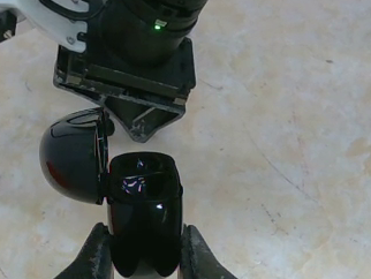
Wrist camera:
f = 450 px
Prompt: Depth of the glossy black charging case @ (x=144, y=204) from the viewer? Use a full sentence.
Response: The distance between the camera and the glossy black charging case @ (x=144, y=204) comes out to 11.9 cm.

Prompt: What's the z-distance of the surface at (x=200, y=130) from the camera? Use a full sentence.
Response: The distance between the lens and the surface at (x=200, y=130) is 42.1 cm.

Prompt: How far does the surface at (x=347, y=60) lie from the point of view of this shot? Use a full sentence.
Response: In camera coordinates, the surface at (x=347, y=60) has a depth of 48.0 cm.

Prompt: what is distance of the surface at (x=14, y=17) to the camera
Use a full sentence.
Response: The depth of the surface at (x=14, y=17) is 29.0 cm.

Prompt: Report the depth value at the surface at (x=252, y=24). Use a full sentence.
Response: The depth of the surface at (x=252, y=24) is 50.8 cm.

